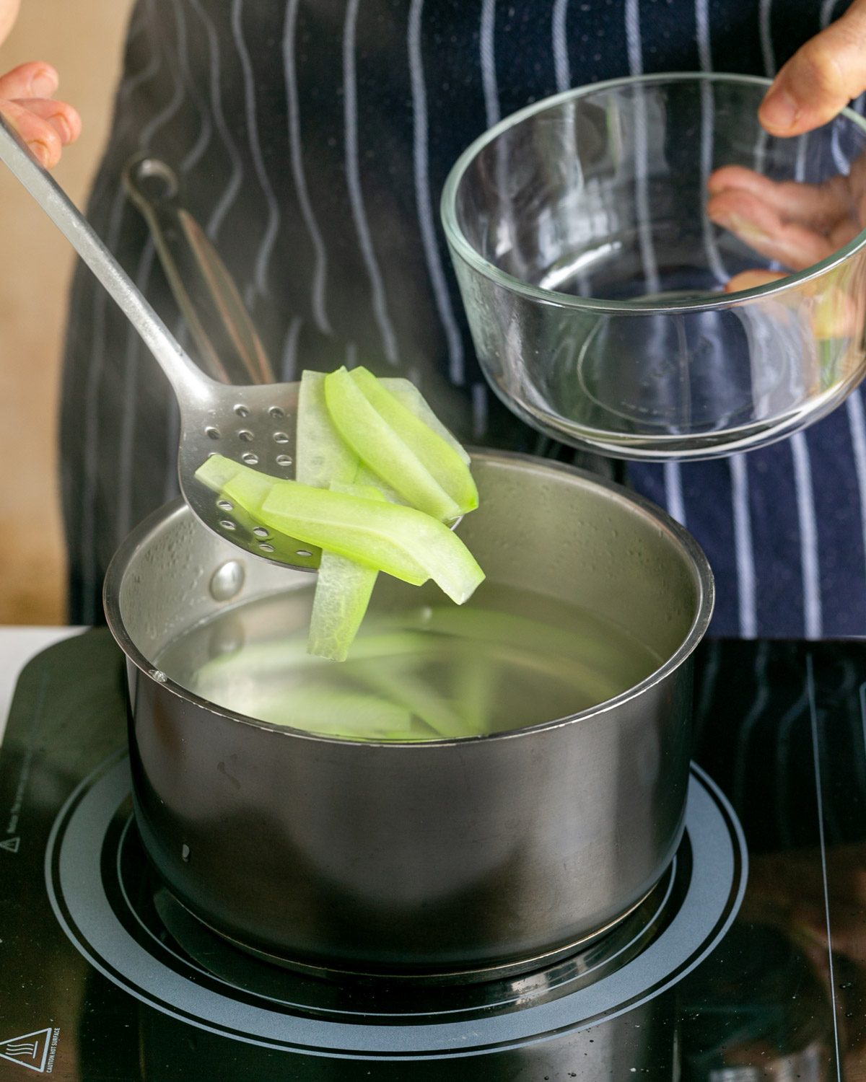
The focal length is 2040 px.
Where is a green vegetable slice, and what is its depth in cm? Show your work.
Pixel: (352, 526)
Edges: (198, 469), (482, 575)
Apparent size = √((482 − 198)² + (575 − 469)²) = 303 px
Actual size ≈ 9.4 cm
Depth = focal length × actual size / apparent size = 2040 × 9.4 / 303 = 63.3 cm
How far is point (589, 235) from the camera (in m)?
0.752
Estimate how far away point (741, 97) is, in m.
0.721
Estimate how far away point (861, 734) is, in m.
0.716
